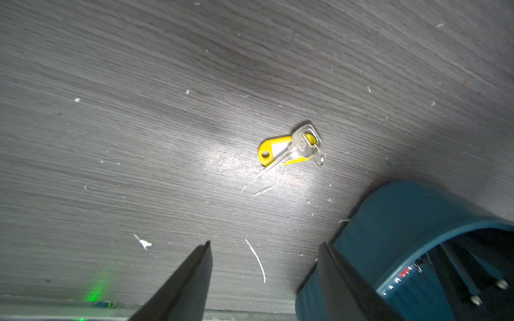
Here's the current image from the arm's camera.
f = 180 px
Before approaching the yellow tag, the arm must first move 1.1 cm to the right and 2.9 cm up.
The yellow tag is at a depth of 14.4 cm.
